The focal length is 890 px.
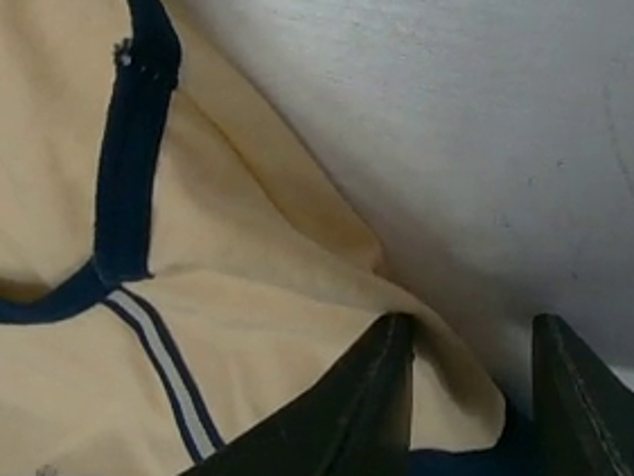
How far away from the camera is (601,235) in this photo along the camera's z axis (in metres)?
0.135

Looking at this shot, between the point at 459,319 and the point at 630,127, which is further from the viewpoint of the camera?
the point at 459,319

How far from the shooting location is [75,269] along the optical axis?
0.188 meters

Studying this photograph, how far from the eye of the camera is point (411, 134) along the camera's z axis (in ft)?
0.458

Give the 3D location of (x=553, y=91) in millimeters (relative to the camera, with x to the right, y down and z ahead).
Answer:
(34, -21, 124)

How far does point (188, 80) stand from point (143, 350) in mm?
66

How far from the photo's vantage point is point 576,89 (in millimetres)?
122

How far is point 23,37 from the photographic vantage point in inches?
6.33

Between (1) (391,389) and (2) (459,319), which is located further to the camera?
(2) (459,319)

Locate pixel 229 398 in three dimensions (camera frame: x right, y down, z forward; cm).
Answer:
(-1.7, 3.2, 18.9)

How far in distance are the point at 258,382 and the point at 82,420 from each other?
5.6cm

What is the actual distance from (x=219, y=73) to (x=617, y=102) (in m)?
0.064

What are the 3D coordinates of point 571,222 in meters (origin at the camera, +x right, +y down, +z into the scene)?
(0.040, -0.002, 0.136)

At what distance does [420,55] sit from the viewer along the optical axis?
131mm

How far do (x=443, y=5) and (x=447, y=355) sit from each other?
0.061 m

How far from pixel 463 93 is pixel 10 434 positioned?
0.156m

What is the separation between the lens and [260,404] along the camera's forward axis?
0.185 meters

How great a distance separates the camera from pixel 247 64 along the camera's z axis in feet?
0.480

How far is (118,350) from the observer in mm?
196

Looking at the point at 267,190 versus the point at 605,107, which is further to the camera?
the point at 267,190
